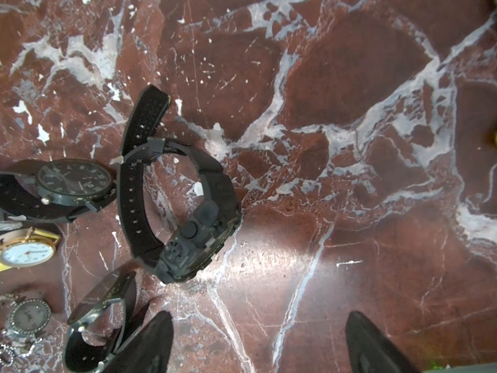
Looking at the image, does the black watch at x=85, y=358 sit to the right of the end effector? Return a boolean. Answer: false
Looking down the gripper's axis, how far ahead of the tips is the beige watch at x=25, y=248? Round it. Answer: 7 cm
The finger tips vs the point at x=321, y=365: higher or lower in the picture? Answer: higher
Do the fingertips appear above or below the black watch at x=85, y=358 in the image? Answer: above
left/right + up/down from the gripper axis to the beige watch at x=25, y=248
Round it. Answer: left by 17 cm, down by 2 cm
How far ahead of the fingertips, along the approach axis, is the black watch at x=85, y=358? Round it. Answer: 4 cm
